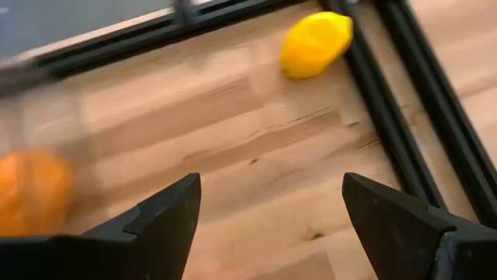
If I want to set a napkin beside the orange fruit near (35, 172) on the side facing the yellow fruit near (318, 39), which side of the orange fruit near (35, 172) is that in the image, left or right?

right

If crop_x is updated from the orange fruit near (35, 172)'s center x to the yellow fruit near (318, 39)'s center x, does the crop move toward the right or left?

right

